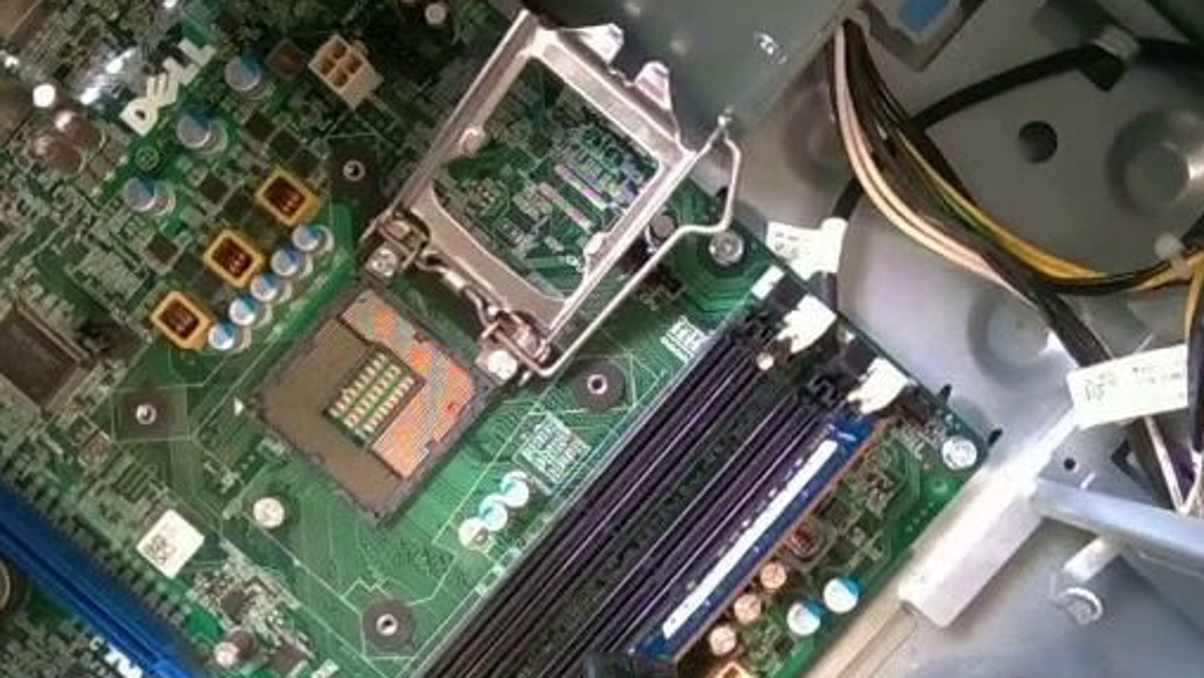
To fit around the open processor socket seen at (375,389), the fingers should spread 41 millimetres.
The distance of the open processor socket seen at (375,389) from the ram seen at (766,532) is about 94 millimetres.
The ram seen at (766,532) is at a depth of 192 millimetres.
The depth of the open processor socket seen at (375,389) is 218 millimetres.
